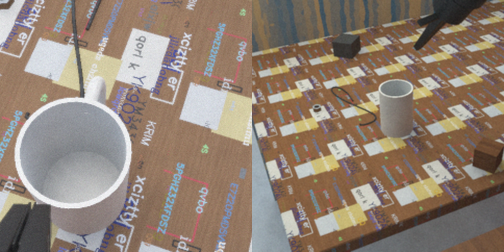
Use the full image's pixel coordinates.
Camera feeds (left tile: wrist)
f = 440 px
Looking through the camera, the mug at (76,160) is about 14.9in away.
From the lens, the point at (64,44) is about 16.8in away.
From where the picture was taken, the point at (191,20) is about 17.4in away.
